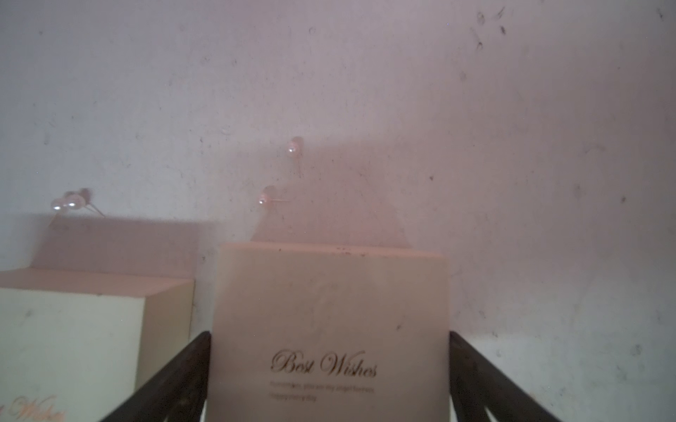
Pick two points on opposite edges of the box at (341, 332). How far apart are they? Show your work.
Actual span ≈ 8.5 cm
Edges: (212, 332), (448, 332)
Span in the image = 448 - 212 = 236 px
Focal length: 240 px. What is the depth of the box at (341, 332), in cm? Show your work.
Depth = focal length · actual span / span in the image = 240 · 8.5 / 236 = 8.6 cm
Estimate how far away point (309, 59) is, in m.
0.139
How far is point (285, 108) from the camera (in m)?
0.136
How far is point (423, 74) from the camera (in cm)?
14.0
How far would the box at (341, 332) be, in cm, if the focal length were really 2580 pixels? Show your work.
Depth = focal length · actual span / span in the image = 2580 · 8.5 / 236 = 92.9 cm
